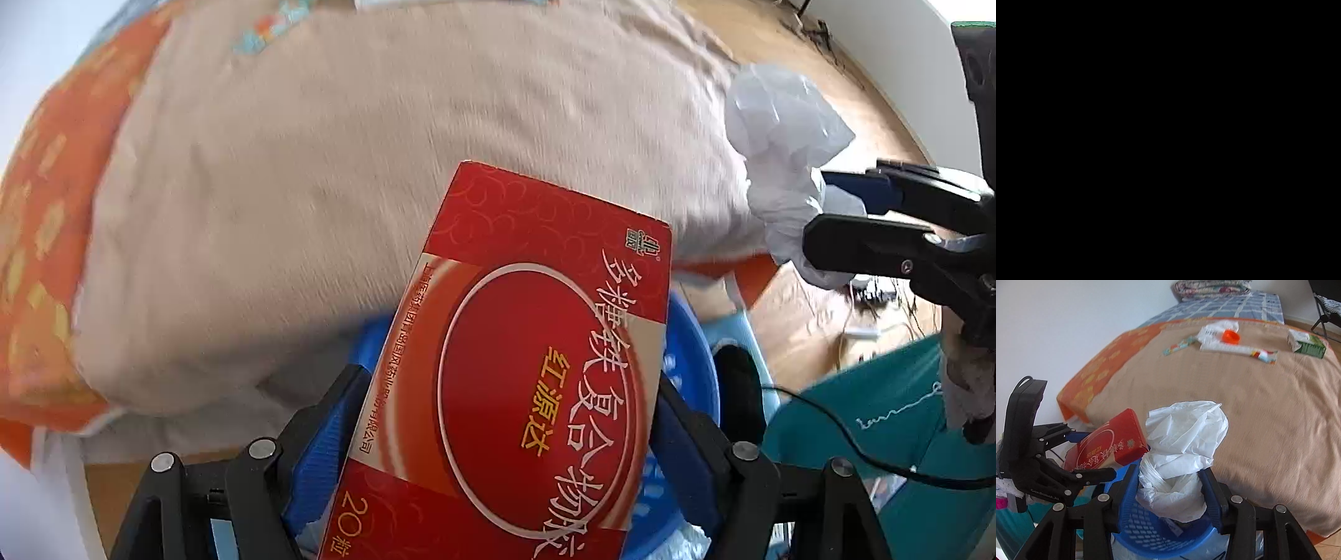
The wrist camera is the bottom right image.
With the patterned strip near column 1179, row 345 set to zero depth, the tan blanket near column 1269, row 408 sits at -22 cm.
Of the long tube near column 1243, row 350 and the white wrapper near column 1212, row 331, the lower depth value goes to the long tube.
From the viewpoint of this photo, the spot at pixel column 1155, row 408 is 32 cm away.
